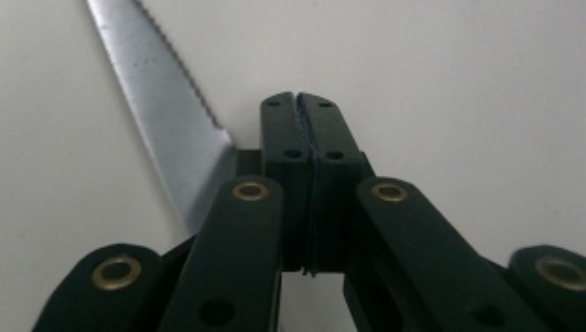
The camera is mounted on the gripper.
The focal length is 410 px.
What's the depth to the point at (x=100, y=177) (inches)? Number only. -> 4.0
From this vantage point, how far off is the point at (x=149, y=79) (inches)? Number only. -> 4.3
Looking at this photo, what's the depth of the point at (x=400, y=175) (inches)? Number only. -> 4.7
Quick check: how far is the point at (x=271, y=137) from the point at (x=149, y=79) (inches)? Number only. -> 1.8
